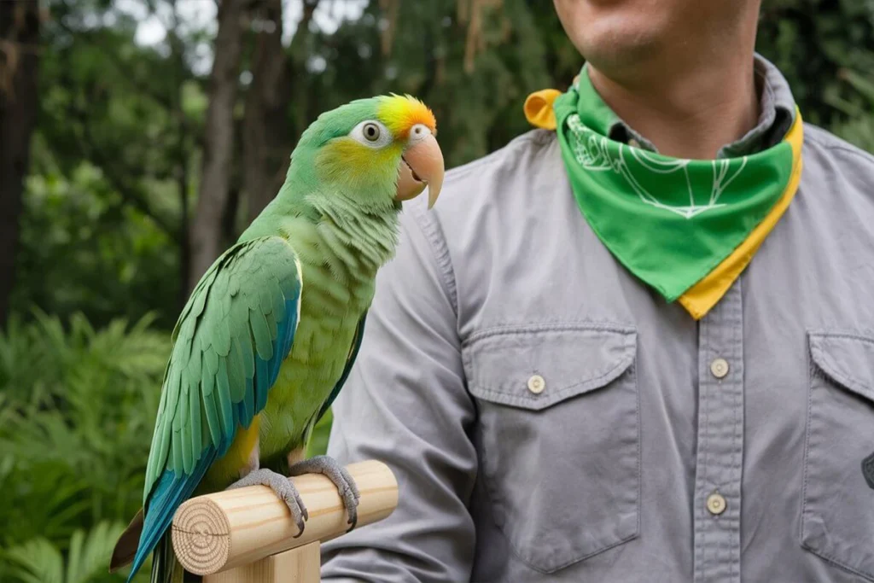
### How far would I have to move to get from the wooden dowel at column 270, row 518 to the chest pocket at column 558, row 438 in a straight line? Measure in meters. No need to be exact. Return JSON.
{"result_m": 0.29}

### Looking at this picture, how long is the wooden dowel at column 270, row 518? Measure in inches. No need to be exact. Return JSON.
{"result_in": 5}

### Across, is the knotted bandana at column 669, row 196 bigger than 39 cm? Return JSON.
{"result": false}

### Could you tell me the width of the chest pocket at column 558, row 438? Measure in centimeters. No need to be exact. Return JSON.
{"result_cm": 12}

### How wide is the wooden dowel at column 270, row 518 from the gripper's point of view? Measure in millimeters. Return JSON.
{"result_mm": 37}

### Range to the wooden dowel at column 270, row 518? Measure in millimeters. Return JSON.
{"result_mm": 805}

